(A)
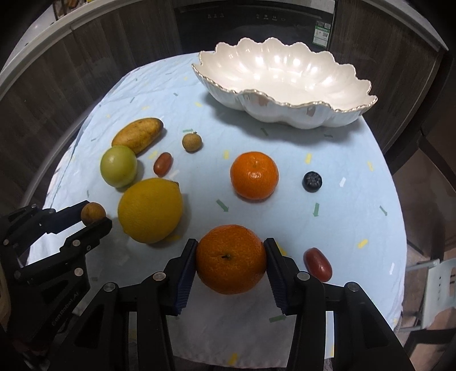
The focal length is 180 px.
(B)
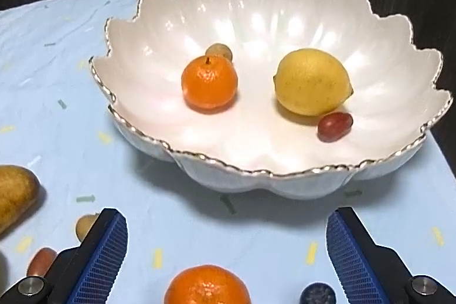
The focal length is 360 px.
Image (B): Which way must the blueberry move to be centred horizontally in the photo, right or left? left
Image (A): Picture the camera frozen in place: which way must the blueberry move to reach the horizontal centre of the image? left
